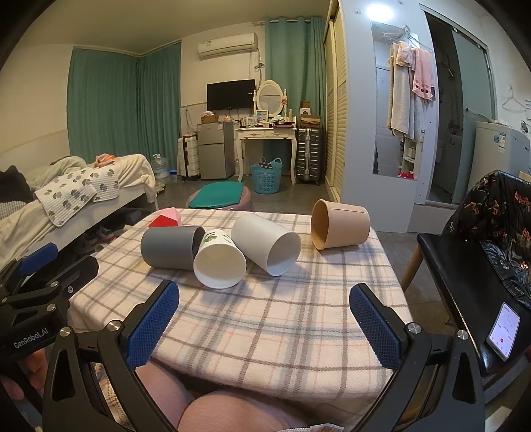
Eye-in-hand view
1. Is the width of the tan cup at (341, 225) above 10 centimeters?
no
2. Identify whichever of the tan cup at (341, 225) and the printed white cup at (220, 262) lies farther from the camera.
the tan cup
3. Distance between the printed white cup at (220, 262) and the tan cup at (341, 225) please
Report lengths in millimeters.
about 198 millimeters
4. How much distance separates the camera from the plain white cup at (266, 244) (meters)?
about 0.28 meters
